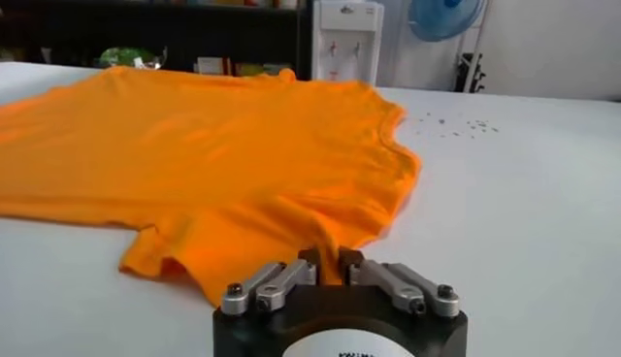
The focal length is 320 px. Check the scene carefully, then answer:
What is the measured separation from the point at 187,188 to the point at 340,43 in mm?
1271

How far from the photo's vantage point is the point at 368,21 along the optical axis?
1322mm

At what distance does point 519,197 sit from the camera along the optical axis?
30.3 cm

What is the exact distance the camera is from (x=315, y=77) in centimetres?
147.7

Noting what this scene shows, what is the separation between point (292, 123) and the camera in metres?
0.428

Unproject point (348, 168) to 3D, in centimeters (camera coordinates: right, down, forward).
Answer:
(3.6, -1.4, 33.3)

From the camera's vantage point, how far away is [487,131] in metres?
0.433

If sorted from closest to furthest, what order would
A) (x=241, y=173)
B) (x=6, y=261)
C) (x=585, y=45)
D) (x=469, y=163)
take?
(x=6, y=261) → (x=241, y=173) → (x=469, y=163) → (x=585, y=45)

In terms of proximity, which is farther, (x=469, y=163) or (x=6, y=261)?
(x=469, y=163)

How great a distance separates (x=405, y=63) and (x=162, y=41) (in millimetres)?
1361

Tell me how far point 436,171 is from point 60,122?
1.531ft

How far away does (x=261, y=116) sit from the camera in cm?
44.5

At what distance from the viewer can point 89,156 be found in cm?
33.9

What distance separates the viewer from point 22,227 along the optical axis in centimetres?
24.7

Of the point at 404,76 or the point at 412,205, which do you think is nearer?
the point at 412,205

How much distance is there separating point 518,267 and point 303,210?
0.165 metres

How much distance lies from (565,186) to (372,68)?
4.015 ft

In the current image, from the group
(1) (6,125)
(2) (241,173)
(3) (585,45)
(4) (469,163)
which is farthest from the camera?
(3) (585,45)

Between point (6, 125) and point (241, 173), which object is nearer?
point (241, 173)

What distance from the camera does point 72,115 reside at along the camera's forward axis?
43.0 cm

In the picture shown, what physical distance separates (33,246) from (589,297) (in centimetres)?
38.5

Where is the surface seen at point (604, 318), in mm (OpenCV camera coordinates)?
(179, 84, 196)

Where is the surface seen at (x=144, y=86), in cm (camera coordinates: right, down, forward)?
(-28.9, -16.2, 54.2)
